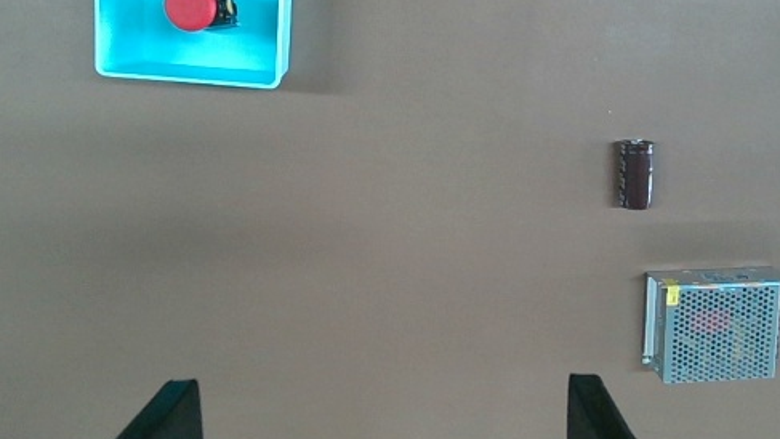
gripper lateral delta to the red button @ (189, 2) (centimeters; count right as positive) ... -17.1
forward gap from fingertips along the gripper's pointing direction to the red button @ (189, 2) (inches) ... 12.6
